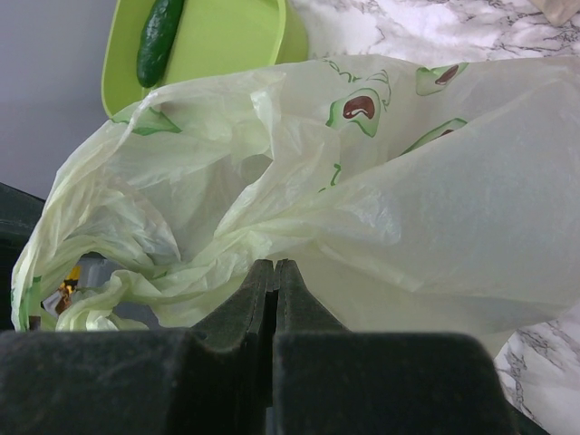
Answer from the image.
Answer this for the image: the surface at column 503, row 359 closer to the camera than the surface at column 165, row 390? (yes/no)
No.

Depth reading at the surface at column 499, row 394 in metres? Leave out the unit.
0.031

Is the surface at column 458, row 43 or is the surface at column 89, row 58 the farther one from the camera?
surface at column 89, row 58

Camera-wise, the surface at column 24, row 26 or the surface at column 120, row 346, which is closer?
surface at column 120, row 346

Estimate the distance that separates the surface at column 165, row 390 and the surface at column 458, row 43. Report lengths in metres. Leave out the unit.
0.387

